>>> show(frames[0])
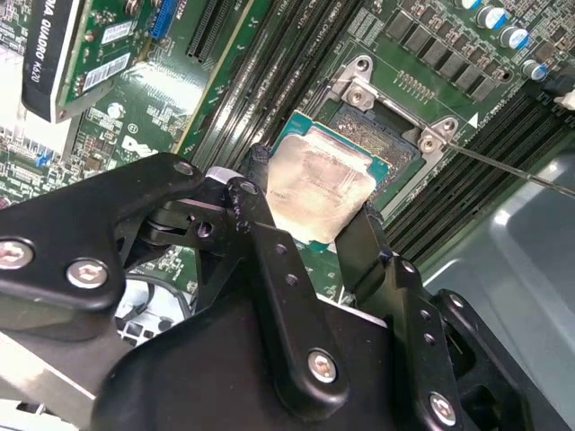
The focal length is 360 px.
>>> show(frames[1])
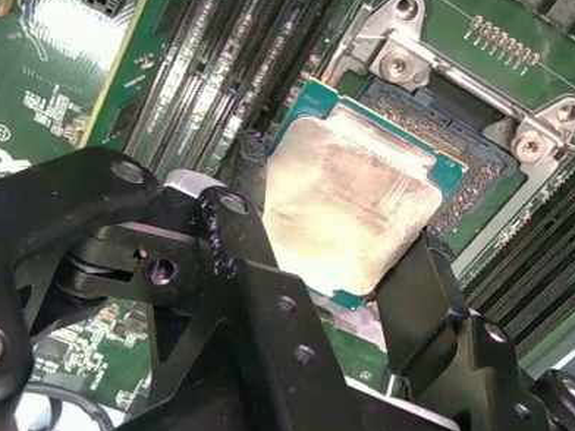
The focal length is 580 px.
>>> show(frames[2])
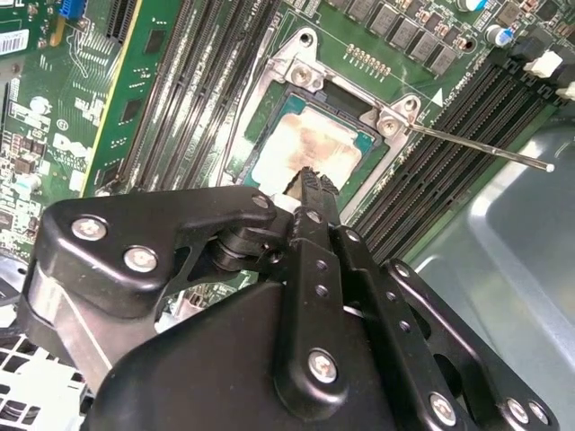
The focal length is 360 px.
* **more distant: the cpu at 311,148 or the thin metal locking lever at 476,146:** cpu
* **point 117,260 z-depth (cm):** 6.5
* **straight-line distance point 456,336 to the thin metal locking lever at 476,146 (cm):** 6.6
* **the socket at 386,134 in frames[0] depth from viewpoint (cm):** 18.2
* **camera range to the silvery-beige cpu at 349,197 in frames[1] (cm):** 14.1
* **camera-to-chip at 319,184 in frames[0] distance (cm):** 14.5
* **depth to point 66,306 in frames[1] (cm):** 10.1
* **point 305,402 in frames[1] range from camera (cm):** 7.0
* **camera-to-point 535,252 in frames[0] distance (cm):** 18.2
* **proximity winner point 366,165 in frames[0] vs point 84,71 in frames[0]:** point 84,71 in frames[0]
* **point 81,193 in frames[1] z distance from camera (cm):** 9.4
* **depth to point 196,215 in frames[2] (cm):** 9.0
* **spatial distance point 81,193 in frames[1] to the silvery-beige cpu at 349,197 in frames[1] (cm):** 6.7
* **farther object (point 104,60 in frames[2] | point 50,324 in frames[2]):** point 104,60 in frames[2]
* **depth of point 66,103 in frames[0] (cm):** 11.6
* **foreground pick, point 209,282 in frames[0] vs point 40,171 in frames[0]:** point 209,282 in frames[0]
